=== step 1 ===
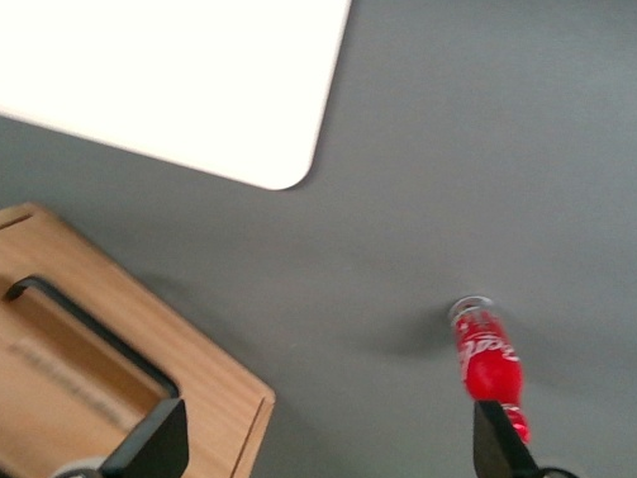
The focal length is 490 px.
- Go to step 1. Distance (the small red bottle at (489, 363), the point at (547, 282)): 5.8 inches
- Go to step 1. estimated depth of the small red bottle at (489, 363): 15.9 inches
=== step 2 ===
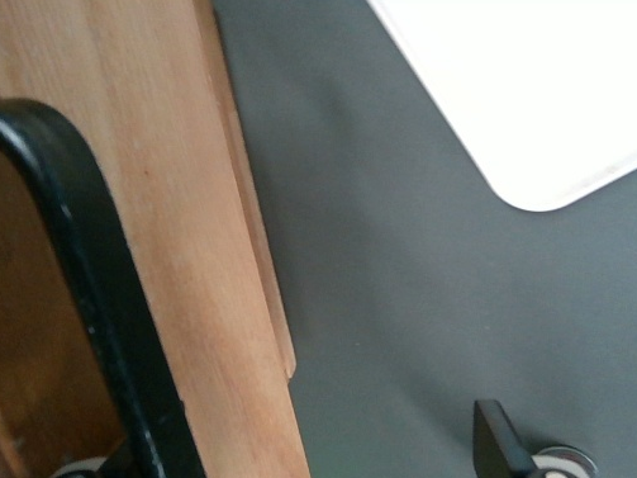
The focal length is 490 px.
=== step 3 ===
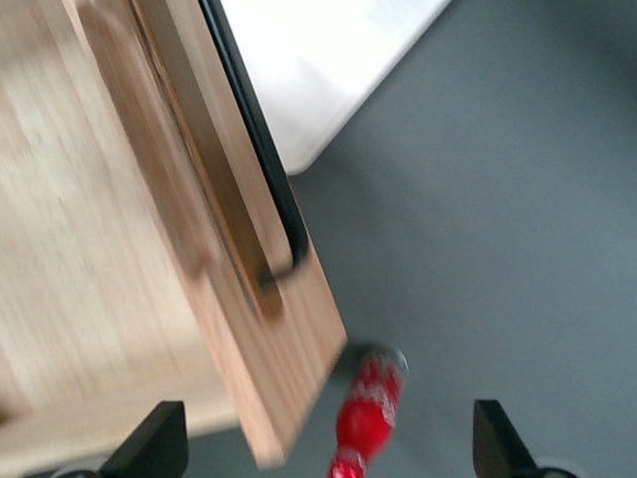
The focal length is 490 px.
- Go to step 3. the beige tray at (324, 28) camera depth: 18.6 inches
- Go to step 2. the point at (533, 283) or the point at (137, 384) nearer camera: The point at (137, 384)
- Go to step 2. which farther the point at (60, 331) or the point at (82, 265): The point at (60, 331)
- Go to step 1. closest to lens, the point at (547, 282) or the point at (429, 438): The point at (547, 282)
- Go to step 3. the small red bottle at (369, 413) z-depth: 17.0 inches
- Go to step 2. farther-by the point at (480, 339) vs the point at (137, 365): 11.0 inches
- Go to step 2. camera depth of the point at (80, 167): 3.7 inches
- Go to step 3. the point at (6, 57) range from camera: 12.3 inches
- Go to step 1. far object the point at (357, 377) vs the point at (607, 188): The point at (357, 377)
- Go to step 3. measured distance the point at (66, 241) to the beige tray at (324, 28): 11.9 inches
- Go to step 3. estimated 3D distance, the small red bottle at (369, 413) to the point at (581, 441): 10.1 inches
